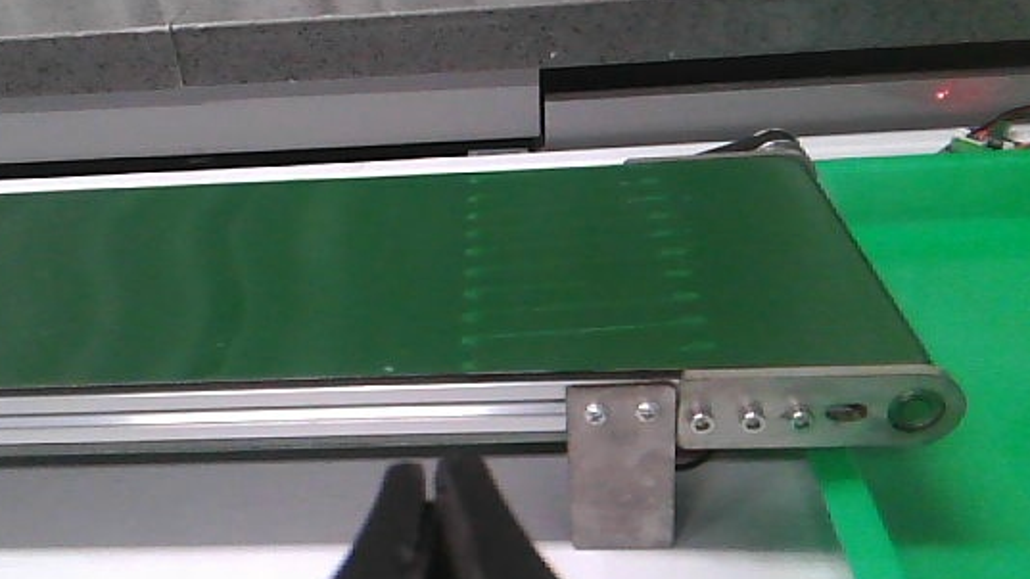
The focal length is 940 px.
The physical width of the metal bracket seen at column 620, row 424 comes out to 0.03m.
